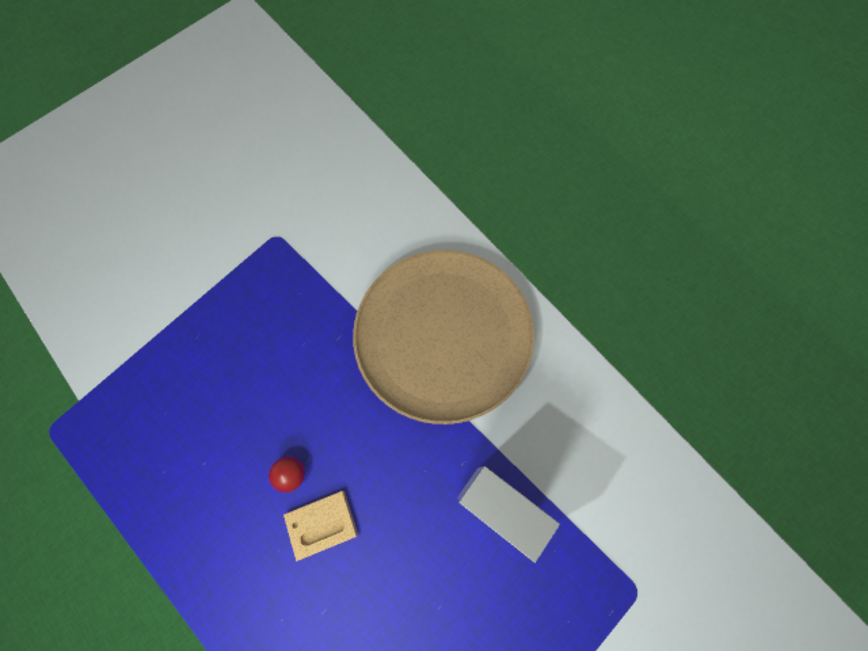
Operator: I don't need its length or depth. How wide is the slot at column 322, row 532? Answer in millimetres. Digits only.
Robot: 15
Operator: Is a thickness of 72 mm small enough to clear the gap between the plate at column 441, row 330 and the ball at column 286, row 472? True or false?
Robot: true
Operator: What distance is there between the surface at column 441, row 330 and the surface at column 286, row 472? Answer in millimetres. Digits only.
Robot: 265
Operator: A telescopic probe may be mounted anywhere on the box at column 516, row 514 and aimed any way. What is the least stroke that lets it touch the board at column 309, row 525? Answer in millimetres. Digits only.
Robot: 130
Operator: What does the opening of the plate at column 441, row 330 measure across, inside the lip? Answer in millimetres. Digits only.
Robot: 233
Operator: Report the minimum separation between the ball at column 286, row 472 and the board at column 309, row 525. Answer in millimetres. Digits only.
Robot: 22
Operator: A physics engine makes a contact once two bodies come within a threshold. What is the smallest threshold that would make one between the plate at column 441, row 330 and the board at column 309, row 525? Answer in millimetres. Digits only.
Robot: 117
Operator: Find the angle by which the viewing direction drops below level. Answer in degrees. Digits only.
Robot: 73
